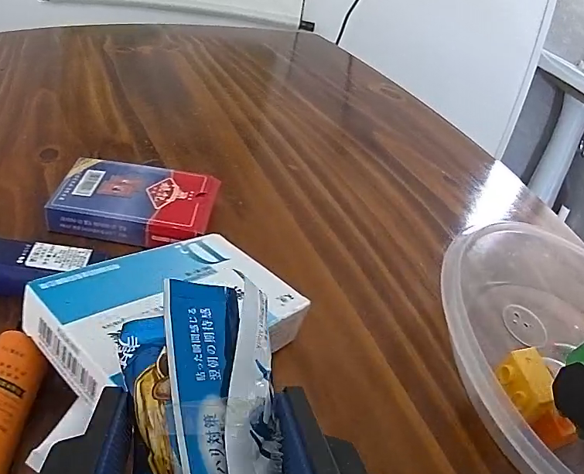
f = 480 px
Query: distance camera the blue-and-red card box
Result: 25.5 cm
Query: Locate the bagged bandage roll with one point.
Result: no bagged bandage roll visible
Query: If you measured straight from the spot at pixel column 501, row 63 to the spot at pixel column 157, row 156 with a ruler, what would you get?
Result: 116.6 cm
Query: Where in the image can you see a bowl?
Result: column 500, row 257
